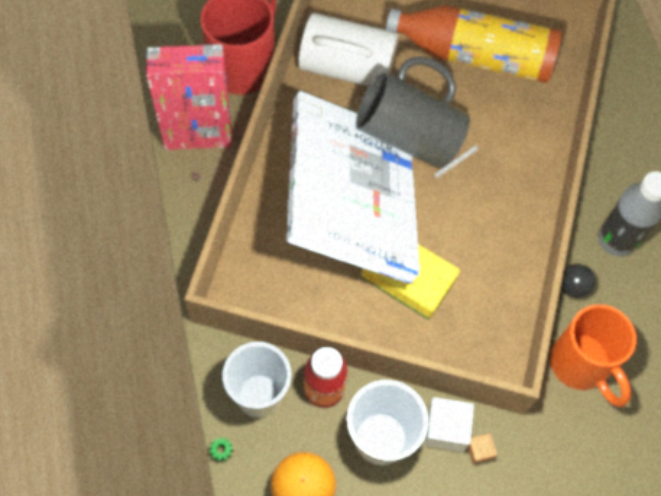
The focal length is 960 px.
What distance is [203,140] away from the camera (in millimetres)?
1217

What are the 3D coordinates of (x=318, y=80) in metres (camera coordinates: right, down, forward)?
(-0.016, -0.223, 1.279)

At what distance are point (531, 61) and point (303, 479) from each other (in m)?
0.586

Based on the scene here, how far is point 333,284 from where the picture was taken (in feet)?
3.807

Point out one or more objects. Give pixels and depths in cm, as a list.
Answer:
- bottle (635, 214): 109.8 cm
- mug (239, 28): 127.9 cm
- book (350, 193): 106.5 cm

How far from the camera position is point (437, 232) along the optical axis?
3.915 ft

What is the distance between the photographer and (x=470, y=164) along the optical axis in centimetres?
123.4

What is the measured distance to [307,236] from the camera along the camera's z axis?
992 millimetres

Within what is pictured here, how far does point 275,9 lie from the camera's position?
1275mm

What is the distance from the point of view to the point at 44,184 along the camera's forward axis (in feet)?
7.305

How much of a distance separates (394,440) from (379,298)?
0.171 meters

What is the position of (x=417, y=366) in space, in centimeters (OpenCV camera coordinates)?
(9.5, 13.0, 105.5)

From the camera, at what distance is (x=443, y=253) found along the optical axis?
1.182 m
